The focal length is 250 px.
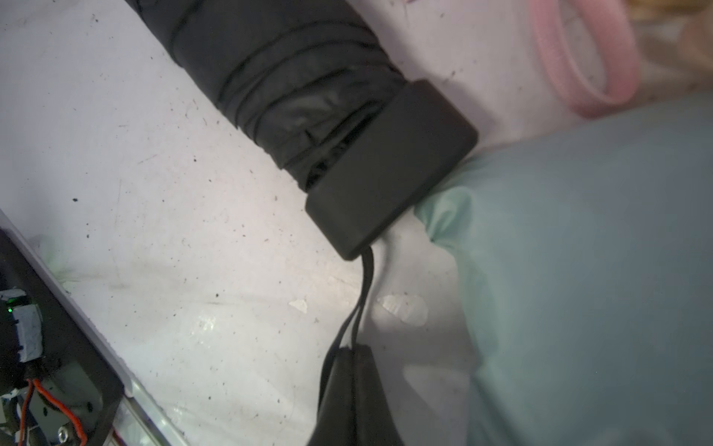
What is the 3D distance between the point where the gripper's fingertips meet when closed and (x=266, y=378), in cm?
4.9

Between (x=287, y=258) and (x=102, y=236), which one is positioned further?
(x=102, y=236)

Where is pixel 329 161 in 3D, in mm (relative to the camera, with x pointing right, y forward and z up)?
(-7, 77, 17)

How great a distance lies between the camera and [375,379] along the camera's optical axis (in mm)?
76

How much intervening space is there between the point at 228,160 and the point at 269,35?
0.062 metres

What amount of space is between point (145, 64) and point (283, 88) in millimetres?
125

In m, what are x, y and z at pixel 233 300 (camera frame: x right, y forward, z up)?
(-0.058, 0.122, -0.036)

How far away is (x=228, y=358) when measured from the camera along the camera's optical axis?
12.4cm

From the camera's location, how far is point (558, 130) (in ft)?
0.250

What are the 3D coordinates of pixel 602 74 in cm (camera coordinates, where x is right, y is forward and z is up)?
(7.3, 7.3, 4.0)

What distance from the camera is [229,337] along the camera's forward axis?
123 mm

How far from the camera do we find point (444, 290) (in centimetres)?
8.9

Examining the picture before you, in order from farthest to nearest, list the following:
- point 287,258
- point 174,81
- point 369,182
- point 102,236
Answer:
point 102,236
point 174,81
point 287,258
point 369,182

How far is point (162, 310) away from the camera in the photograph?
0.140 m

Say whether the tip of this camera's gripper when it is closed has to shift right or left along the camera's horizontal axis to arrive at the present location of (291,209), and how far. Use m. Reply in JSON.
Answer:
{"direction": "left", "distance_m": 0.027}

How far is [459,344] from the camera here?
87 mm

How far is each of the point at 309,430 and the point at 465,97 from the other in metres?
0.139

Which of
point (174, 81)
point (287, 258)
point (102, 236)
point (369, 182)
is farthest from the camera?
point (102, 236)

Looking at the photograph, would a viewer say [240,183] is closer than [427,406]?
No

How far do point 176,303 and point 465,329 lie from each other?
14.3cm

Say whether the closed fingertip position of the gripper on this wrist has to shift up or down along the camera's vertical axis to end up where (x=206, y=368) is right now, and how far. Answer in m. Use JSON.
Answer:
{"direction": "down", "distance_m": 0.021}

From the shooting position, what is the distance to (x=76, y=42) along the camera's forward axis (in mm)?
167

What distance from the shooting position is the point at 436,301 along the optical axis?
0.090m

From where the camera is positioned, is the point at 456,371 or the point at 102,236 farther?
the point at 102,236

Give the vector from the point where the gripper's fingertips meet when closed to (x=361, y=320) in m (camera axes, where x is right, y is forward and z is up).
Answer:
(0.003, 0.004, 0.013)

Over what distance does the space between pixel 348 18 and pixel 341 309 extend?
9.7cm

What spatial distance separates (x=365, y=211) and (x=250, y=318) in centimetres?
8.3
